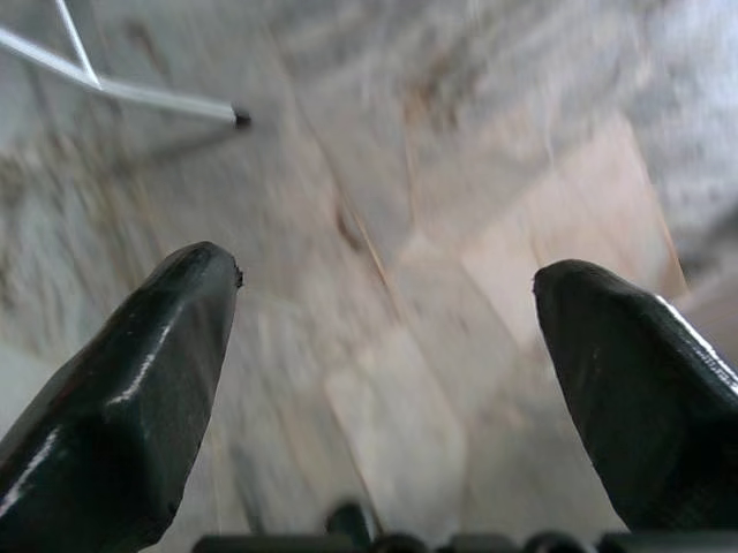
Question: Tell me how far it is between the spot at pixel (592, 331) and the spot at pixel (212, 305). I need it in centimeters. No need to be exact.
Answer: 7 cm

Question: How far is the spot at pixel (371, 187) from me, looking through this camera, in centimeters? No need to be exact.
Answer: 79 cm

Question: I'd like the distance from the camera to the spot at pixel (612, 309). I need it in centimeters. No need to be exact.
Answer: 7 cm

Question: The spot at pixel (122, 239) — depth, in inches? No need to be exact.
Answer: 31 in

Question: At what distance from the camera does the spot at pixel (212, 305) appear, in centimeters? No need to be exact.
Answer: 8 cm

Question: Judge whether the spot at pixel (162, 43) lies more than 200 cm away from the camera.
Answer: No

